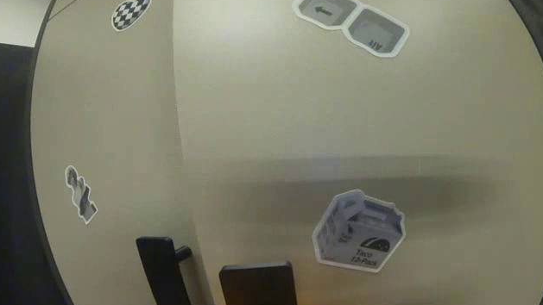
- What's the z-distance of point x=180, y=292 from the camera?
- 15.4 centimeters
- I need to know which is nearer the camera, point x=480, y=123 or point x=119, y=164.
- point x=480, y=123
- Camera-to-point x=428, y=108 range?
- 12.3 centimeters
